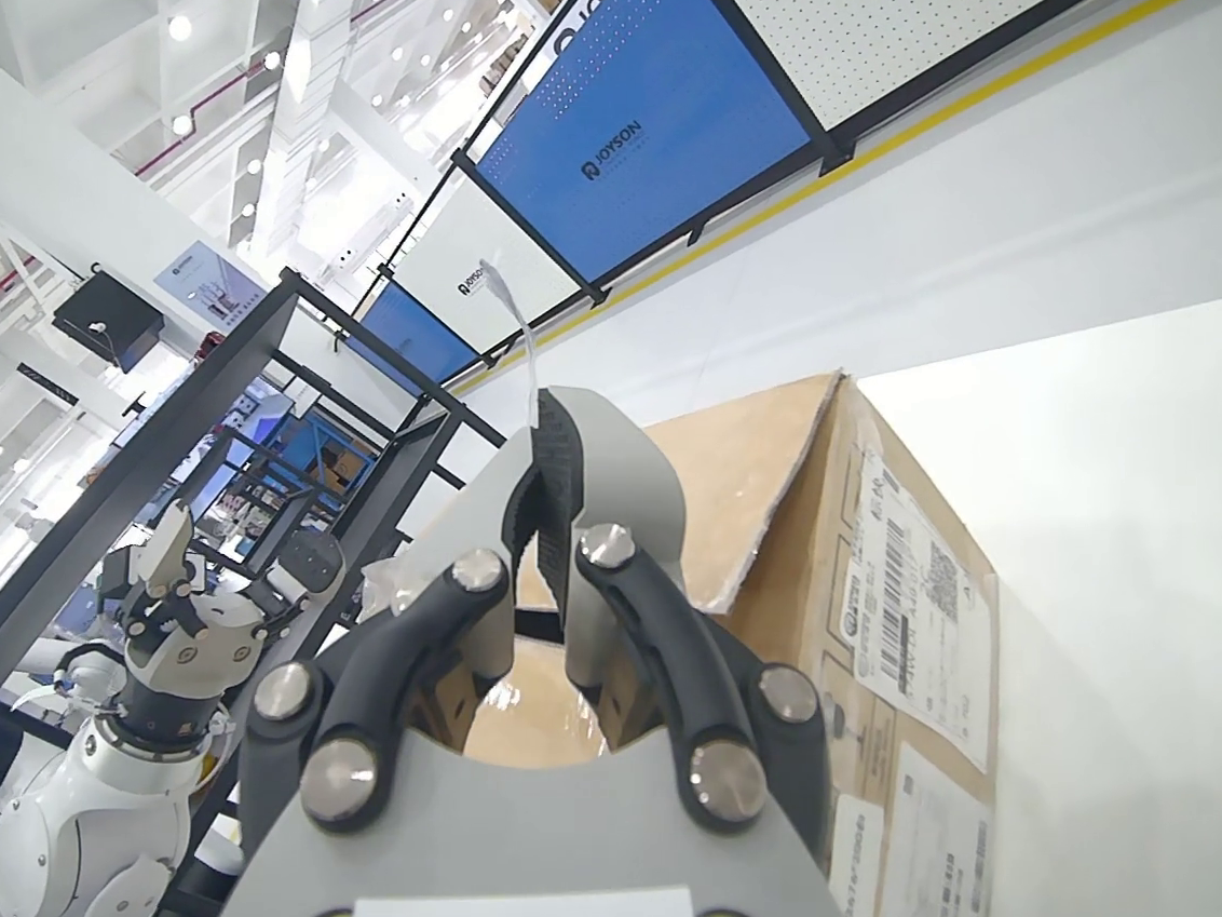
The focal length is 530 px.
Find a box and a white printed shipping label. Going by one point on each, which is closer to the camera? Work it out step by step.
Box: at (826, 549), depth ≈ 16.0 cm
White printed shipping label: at (917, 624), depth ≈ 18.5 cm
Depths: 16.0 < 18.5
Closer: box
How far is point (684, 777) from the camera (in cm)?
5.6
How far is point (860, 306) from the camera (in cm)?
144.4
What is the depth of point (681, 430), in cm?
24.4
